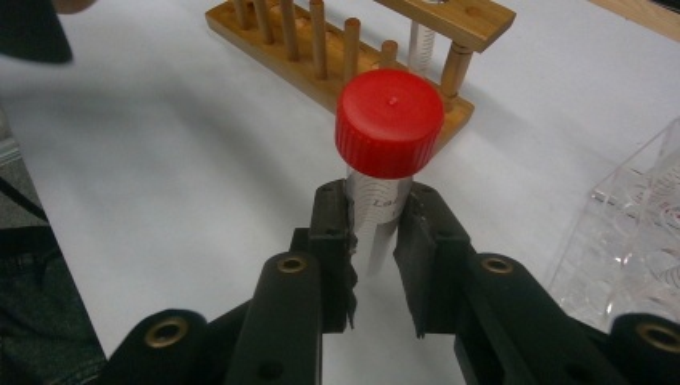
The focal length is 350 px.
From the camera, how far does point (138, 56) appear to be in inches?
11.87

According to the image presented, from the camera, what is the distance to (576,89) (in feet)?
0.94

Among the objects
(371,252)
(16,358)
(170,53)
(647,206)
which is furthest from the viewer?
(170,53)

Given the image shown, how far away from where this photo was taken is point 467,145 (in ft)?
0.83

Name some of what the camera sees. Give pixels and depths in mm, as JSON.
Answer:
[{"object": "cap", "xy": [390, 122], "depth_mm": 53}]

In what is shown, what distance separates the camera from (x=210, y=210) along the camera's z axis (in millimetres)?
220

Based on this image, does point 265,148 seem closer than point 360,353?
No

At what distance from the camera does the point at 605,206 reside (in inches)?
8.78

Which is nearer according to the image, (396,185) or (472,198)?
(396,185)

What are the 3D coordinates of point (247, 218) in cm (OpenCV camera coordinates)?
(-5.7, 1.7, 21.8)

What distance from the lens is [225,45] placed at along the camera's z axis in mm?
311

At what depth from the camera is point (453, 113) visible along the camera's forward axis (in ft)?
0.81

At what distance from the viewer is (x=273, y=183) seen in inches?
9.15

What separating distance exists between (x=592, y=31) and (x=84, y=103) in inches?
17.75

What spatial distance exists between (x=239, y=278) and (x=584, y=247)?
0.20 metres

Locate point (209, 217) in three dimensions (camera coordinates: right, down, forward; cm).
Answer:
(-8.1, 1.6, 21.8)

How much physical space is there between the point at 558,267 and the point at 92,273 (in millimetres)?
268

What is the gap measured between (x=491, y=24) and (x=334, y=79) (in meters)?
0.12
